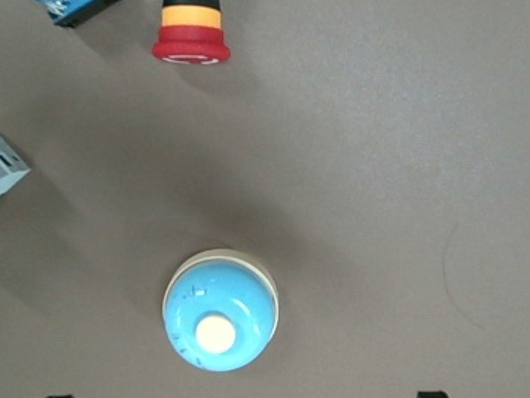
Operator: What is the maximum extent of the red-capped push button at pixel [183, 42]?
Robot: It's 34 mm long.
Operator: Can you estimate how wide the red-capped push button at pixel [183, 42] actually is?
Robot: roughly 17 mm
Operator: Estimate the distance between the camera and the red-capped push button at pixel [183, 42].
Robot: The red-capped push button at pixel [183, 42] sits about 270 mm away.
